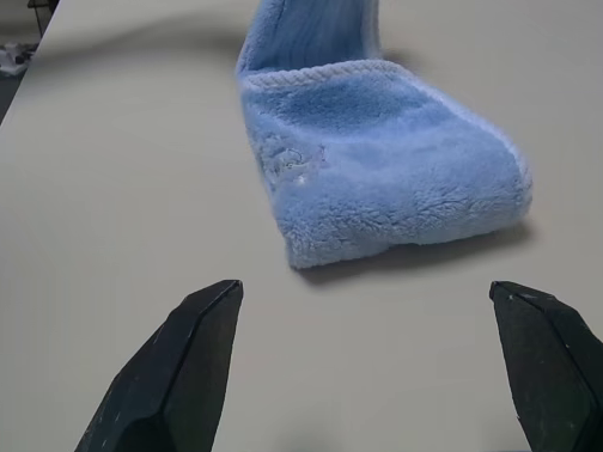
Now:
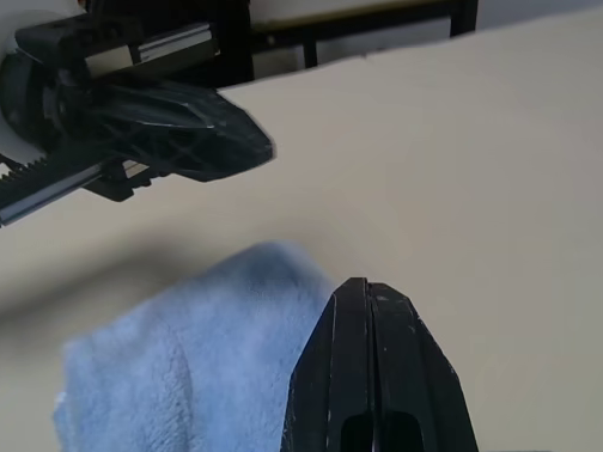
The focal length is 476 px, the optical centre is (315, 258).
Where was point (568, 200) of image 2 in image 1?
[568, 55]
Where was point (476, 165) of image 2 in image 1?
[509, 26]
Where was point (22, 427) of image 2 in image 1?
[167, 95]
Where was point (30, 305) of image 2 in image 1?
[167, 49]
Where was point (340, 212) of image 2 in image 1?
[389, 35]
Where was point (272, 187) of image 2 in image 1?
hidden
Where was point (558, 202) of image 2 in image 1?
[558, 55]
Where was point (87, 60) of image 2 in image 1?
out of view
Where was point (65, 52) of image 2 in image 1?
out of view
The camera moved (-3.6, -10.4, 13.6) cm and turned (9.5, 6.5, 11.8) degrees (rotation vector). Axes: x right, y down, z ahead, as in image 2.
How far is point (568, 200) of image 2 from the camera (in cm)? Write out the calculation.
In image 1: (568, 55)
Lens distortion: small
With the camera's turn undone = (568, 55) rotated by (-9.5, -6.5, -11.8) degrees = (457, 113)
Shift in x = 457 - 568 = -111 px
Pixels from centre = 457 - 315 = 142 px
Depth = (focal length * move right - pixels from centre * move ahead) / shift = (476 * (-3.6) - 142 * 13.6) / (-111) = (-1713.6 - 1931.2) / (-111) = -3644.8 / (-111) = 32.8 cm
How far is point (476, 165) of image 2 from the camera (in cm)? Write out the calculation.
In image 1: (509, 26)
Lens distortion: small
With the camera's turn undone = (509, 26) rotated by (-9.5, -6.5, -11.8) degrees = (400, 97)
Shift in x = 400 - 476 = -76 px
Pixels from centre = 400 - 315 = 85 px
Depth = (focal length * move right - pixels from centre * move ahead) / shift = (476 * (-3.6) - 85 * 13.6) / (-76) = (-1713.6 - 1156) / (-76) = -2869.6 / (-76) = 37.8 cm
